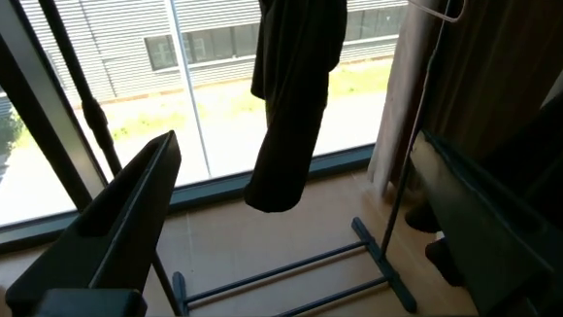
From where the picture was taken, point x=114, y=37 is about 1.09 m away.
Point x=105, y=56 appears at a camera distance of 1.12 m.
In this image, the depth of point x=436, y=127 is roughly 1.29 m.
